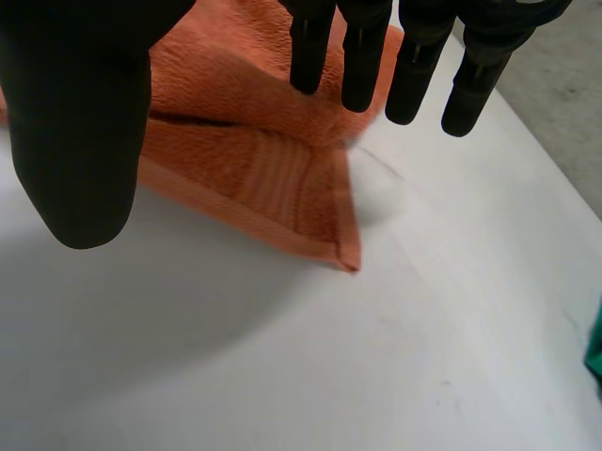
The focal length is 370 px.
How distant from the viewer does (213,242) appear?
150mm

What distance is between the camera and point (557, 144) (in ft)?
1.978

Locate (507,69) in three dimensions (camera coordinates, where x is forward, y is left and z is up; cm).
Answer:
(62.6, -35.7, 26.0)

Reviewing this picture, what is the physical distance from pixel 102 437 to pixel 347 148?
19.7cm

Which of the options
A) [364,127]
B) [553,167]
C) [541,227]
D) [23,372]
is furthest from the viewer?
[553,167]

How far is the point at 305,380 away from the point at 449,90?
415 millimetres

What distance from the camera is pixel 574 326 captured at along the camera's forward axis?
30.2cm

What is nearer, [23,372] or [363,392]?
[23,372]

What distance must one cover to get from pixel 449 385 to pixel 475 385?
0.073 ft

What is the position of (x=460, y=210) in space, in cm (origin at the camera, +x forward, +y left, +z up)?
(29.1, -12.8, 0.9)

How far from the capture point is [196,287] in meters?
0.137

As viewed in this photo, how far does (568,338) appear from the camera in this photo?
28.5cm

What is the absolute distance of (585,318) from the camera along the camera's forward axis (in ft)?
1.068

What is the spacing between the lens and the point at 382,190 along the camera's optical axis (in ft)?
0.791

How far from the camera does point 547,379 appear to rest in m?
0.238

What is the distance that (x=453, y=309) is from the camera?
0.716 ft

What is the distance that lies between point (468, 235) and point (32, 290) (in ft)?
0.880

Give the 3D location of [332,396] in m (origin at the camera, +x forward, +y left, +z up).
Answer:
(0.144, -0.014, -0.068)

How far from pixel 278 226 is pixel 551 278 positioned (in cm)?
29.0

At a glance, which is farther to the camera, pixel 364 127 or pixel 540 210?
pixel 540 210

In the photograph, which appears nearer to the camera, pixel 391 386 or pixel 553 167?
pixel 391 386

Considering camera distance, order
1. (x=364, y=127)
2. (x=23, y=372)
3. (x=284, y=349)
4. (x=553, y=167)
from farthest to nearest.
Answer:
(x=553, y=167) → (x=364, y=127) → (x=284, y=349) → (x=23, y=372)

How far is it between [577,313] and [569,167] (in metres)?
0.381
